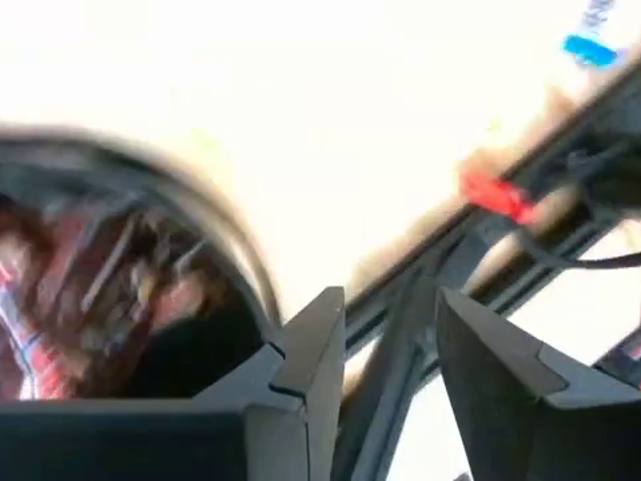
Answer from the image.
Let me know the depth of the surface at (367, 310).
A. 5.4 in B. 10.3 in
B
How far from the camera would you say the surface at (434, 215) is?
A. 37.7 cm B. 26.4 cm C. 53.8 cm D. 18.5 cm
B
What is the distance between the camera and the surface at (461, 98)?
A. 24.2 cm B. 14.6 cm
A
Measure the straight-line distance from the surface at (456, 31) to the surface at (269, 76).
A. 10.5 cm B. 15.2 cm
A
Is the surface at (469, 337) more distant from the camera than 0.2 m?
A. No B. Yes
A
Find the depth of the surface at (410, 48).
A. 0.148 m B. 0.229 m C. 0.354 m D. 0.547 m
B
